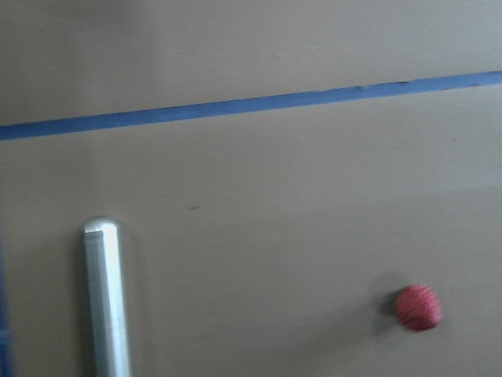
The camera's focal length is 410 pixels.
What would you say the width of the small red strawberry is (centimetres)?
About 3.0 cm.
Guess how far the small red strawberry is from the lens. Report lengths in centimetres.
28.4 cm.
